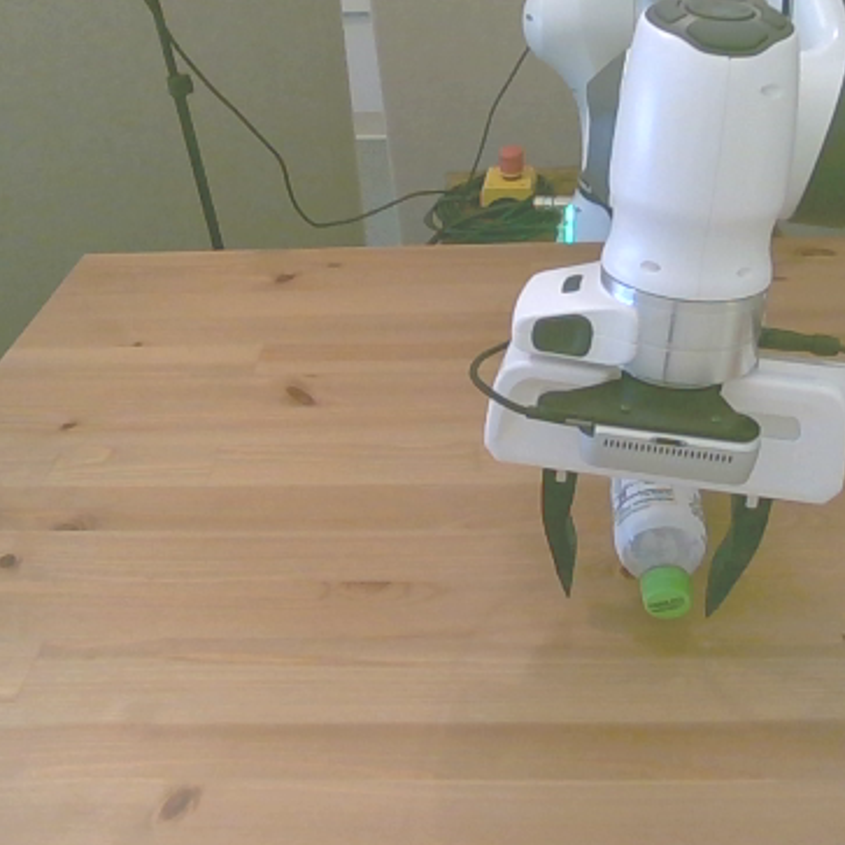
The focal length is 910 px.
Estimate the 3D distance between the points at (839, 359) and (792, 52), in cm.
16.5
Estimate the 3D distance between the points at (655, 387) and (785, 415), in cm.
7.3
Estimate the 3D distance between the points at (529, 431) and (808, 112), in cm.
23.0
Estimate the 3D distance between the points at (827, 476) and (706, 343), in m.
0.11
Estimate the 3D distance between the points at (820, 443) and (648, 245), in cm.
14.8
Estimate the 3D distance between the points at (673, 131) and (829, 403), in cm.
17.1
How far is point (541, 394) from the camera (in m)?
0.51
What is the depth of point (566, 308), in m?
0.47
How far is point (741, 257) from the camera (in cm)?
43.6
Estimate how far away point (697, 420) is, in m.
0.50
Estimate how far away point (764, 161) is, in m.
0.41
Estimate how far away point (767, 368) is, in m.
0.48
